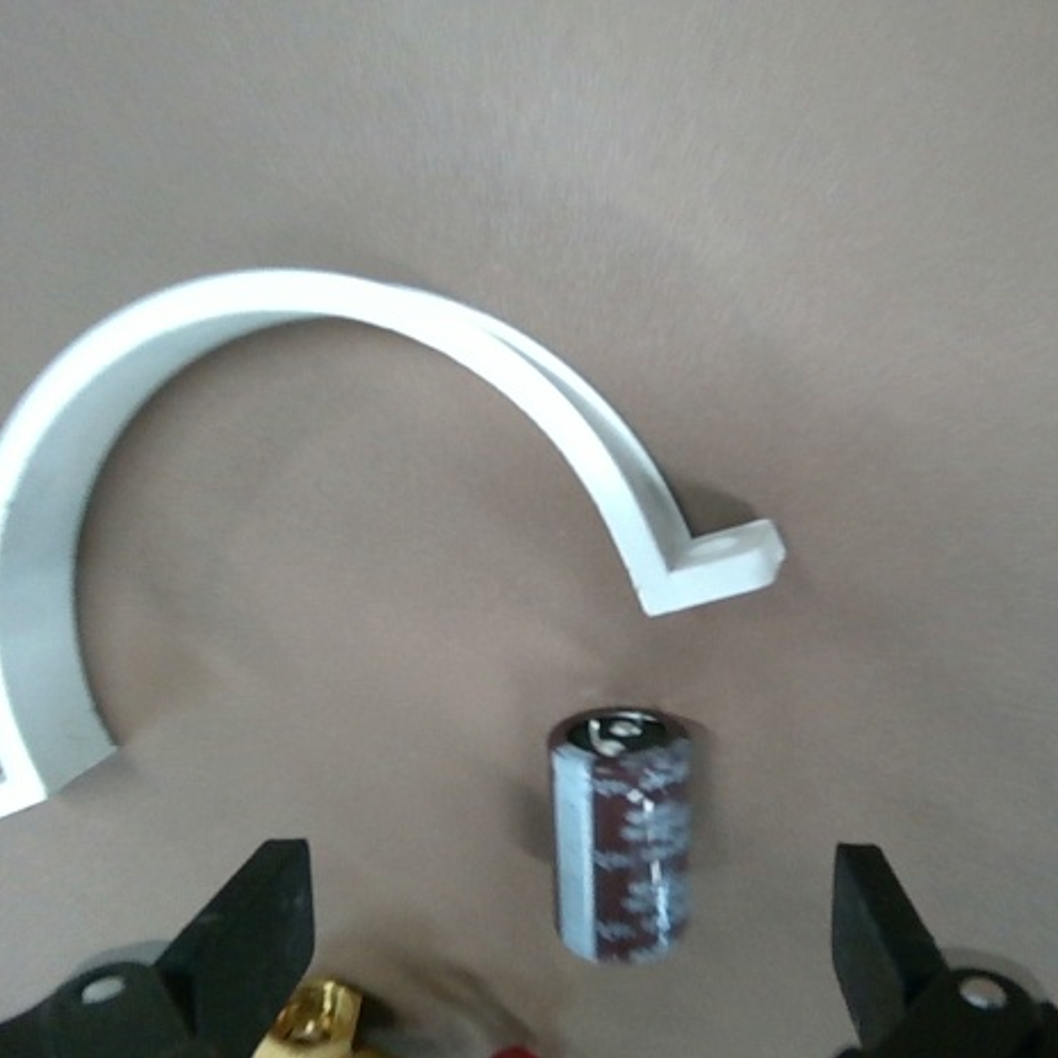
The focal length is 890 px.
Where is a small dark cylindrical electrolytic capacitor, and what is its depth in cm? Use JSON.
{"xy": [623, 835], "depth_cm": 17.9}
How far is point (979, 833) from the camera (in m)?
0.20
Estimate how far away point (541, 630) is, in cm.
20.1
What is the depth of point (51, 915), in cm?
24.1
